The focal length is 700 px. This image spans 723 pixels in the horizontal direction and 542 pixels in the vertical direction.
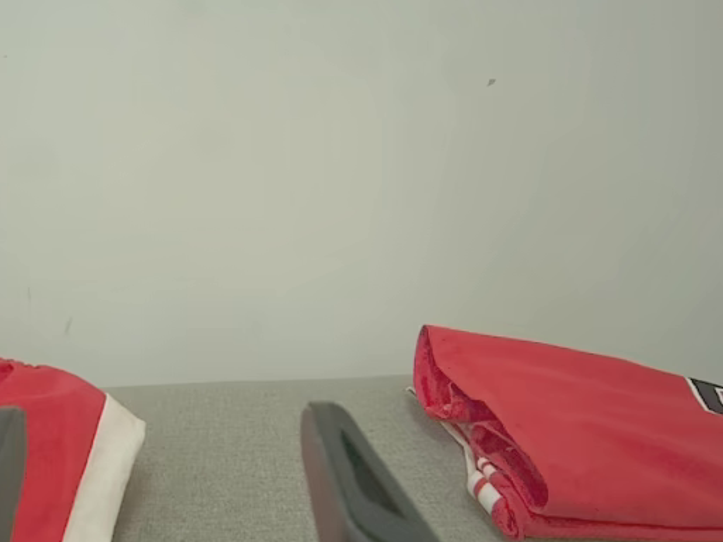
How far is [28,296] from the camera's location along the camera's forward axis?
24.25 inches

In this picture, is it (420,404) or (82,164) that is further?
(82,164)

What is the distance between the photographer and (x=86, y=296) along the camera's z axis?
2.062ft

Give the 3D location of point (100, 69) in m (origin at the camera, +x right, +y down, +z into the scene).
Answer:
(-0.222, -0.176, 0.594)

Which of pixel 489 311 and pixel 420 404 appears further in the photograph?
pixel 489 311

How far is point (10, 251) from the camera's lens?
0.605 metres

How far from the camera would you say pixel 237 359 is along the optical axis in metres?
0.674

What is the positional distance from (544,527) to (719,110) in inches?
20.27

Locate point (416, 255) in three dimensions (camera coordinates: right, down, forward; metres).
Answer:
(0.049, -0.013, 0.688)

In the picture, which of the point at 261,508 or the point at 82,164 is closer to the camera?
the point at 261,508

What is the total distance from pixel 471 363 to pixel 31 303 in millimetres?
416

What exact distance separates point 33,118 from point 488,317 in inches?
18.25

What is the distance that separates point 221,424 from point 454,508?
155 mm

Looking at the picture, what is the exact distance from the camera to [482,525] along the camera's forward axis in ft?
1.113

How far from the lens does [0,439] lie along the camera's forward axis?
88 millimetres

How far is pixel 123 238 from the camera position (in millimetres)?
625

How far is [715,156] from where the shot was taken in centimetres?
72.6

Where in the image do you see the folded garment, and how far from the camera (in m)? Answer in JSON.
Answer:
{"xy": [639, 446], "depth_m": 0.372}
